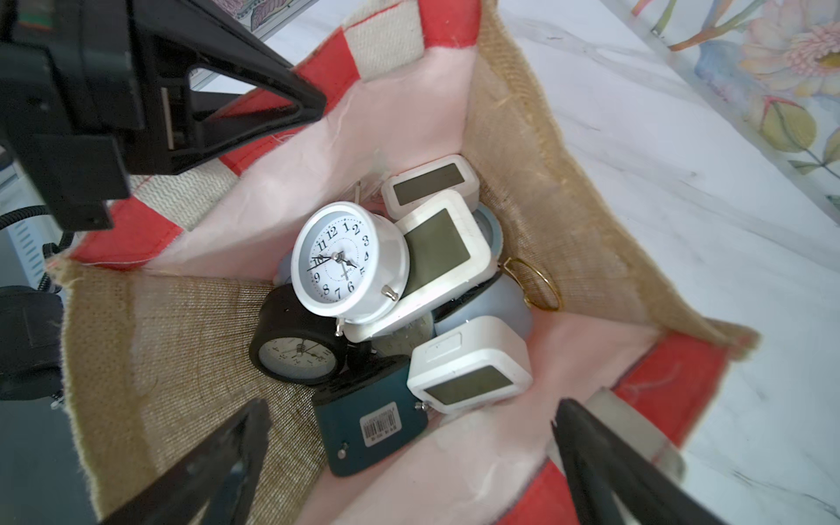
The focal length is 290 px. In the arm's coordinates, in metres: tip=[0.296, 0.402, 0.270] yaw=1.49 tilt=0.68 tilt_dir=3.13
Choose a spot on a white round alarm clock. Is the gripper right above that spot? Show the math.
White round alarm clock: pixel (346, 259)
Where the gripper would land: (421, 366)
Error right in the picture: about -0.051 m
Error up in the picture: about 0.067 m
Picture right, in the arm's axes = (cos(yaw), sin(yaw)) = (cos(1.49), sin(1.49)) = (0.081, 0.997)
Picture up, in the arm's axes = (-sin(yaw), cos(yaw)) = (-0.997, 0.081)
Move = error right * picture right + error up * picture up = -0.051 * (0.081, 0.997) + 0.067 * (-0.997, 0.081) = (-0.071, -0.045) m
Goal = tip + move = (0.296, 0.402) + (-0.071, -0.045) = (0.225, 0.357) m
Distance to move = sqrt((-0.071)^2 + (-0.045)^2) = 0.084 m
Lined up (within 0.02 m)? 0.084 >= 0.02, so no
